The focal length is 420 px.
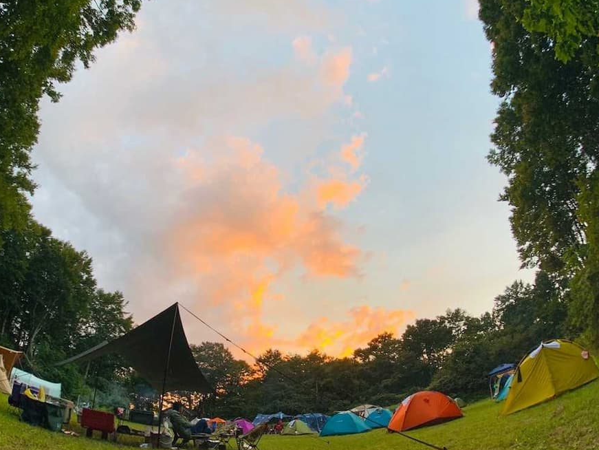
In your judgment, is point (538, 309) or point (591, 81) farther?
point (538, 309)

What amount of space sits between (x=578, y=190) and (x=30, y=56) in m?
20.8

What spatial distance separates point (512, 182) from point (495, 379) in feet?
72.1

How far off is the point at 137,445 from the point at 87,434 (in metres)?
1.30

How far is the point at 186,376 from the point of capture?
1485 centimetres

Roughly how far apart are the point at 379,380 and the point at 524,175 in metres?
45.2

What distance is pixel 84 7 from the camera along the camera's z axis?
1110 cm

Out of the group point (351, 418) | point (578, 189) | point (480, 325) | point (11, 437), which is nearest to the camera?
point (11, 437)

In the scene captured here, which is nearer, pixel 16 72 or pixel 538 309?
pixel 16 72

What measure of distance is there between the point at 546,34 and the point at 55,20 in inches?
360

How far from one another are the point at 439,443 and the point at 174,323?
7.67m

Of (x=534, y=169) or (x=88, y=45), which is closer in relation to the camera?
(x=88, y=45)

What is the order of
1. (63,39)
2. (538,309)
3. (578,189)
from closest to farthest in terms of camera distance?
(63,39), (578,189), (538,309)

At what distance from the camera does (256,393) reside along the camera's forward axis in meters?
55.8

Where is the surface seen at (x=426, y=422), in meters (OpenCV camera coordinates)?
(4.70, 7.38, 15.58)

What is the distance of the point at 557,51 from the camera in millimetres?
4404

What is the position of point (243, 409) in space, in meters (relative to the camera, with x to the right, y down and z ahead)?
(-7.45, 24.43, 53.58)

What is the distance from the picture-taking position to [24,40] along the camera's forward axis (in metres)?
8.78

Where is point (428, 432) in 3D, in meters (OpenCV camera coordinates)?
(4.13, 6.75, 13.52)

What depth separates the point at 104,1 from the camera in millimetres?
11546

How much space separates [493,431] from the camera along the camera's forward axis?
9077 millimetres

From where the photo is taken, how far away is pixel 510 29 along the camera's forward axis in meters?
16.4

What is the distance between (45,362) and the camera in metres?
33.5
